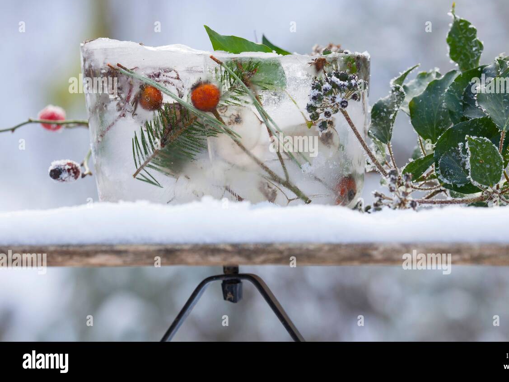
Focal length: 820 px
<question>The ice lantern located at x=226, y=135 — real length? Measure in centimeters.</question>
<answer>18.8</answer>
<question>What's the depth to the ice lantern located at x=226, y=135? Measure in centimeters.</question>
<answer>55.1</answer>
